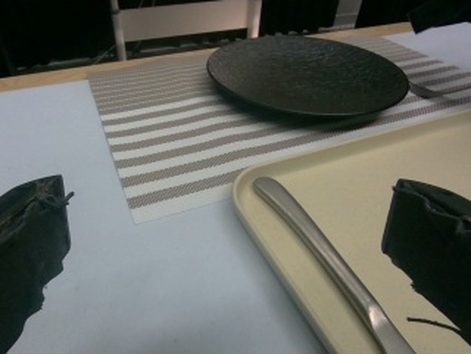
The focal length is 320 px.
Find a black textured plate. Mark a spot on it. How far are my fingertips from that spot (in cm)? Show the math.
Where the fingertips would meet: at (223, 198), depth: about 11.4 cm
Black textured plate: at (300, 75), depth: about 36.5 cm
Ahead = object depth - fingertip depth = 36.5 - 11.4 = 25.1 cm
Right of the fingertips: about 11.1 cm
Down from the fingertips: about -12.3 cm
Total distance = sqrt(ahead^2 + right^2 + down^2) = sqrt(25.1^2 + 11.1^2 + (-12.3)^2) = 30.1 cm
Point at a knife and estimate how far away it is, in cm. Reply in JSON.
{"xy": [270, 189], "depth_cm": 22.3}
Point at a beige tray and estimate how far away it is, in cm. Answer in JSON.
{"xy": [446, 152], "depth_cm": 26.3}
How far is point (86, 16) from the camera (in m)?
1.893
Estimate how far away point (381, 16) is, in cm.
135.4
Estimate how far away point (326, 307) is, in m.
0.162
